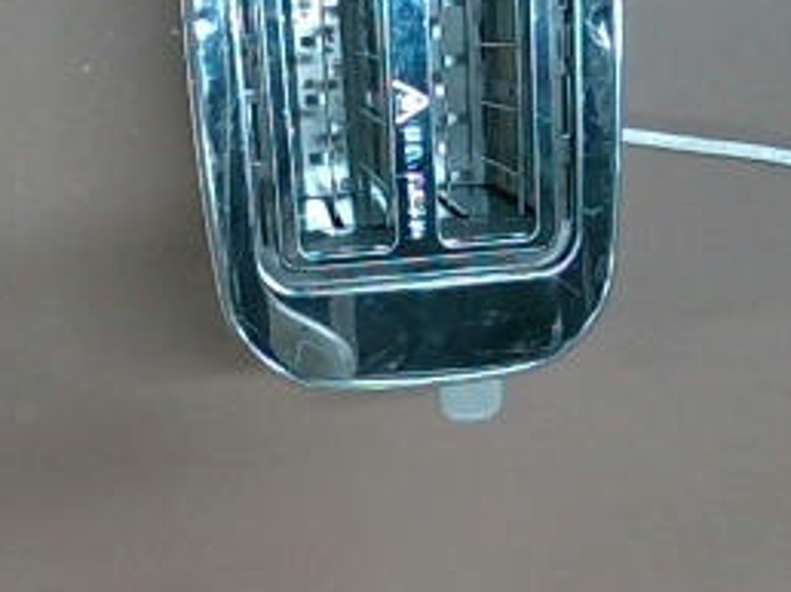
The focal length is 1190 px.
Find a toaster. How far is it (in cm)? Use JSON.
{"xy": [400, 26], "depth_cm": 42.4}
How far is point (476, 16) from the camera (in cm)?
48.0
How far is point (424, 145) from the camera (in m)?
0.439
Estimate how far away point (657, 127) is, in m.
0.601
